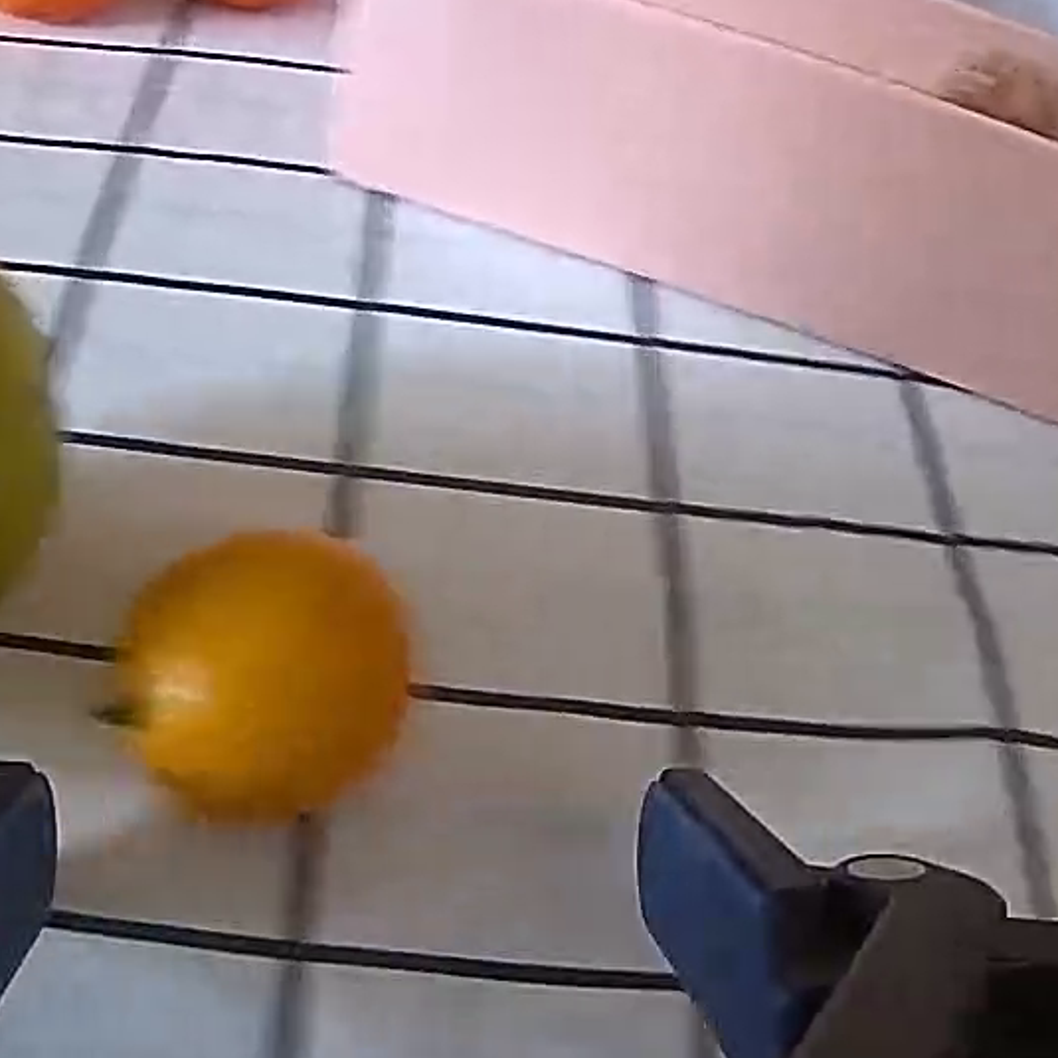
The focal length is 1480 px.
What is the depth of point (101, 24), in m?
0.311
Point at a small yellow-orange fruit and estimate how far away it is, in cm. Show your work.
Location: (262, 679)
Opposite edges: (111, 679), (412, 679)
Size in the image = 412 - 111 = 301 px
Real size ≈ 3.3 cm
Distance = focal length · real size / size in the image = 1480 · 3.3 / 301 = 16.2 cm
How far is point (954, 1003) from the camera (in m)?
0.071
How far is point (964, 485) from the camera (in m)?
0.228
